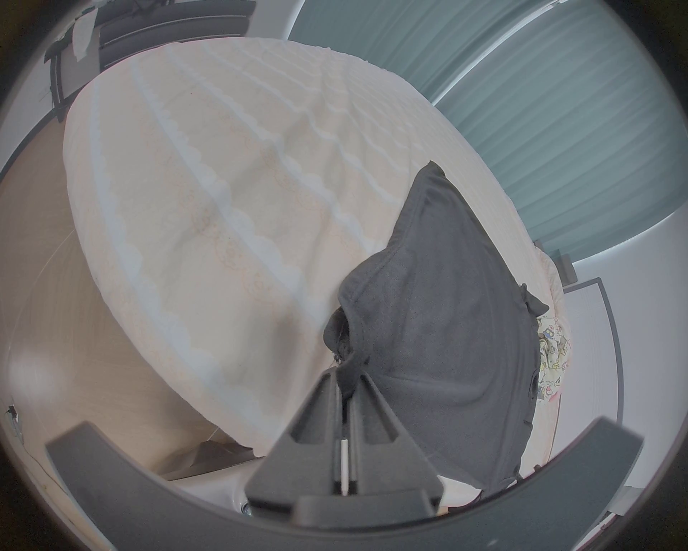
Operator: Tell me the distance from the camera to the spot at (254, 323). Answer in a sentence.
Robot: It's roughly 105 millimeters from the lens.
Operator: Tell me the distance from the camera to the spot at (496, 243). Answer in a sentence.
Robot: It's roughly 380 millimeters from the lens.
Operator: Tell me the distance from the camera to the spot at (188, 360). Answer in a sentence.
Robot: It's roughly 82 millimeters from the lens.
Operator: Tell me the distance from the camera to the spot at (482, 368). Answer in a sentence.
Robot: It's roughly 182 millimeters from the lens.
Operator: Tell me the distance from the camera to the spot at (218, 380). Answer in a sentence.
Robot: It's roughly 86 millimeters from the lens.
Operator: Tell me the distance from the camera to the spot at (438, 219). Answer in a sentence.
Robot: It's roughly 230 millimeters from the lens.
Operator: camera to the spot at (302, 392) distance pls
Answer in a sentence.
Robot: It's about 104 millimeters away.
Operator: How far is the spot at (302, 392) away from the spot at (496, 243)? Tell me briefly.
Robot: roughly 517 millimeters
